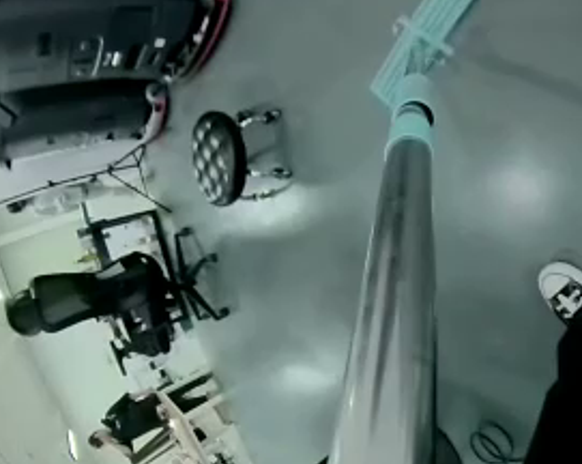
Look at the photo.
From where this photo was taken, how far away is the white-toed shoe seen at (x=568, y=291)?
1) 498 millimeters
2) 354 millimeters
1)
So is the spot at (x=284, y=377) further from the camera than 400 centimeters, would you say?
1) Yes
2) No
2)
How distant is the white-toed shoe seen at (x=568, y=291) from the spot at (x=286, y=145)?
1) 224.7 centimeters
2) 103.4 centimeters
2)
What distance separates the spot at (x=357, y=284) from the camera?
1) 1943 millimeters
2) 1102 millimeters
2)
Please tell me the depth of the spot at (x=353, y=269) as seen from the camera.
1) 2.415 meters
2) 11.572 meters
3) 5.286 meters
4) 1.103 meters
4)
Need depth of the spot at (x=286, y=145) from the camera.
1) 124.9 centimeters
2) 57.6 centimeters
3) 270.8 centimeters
1)
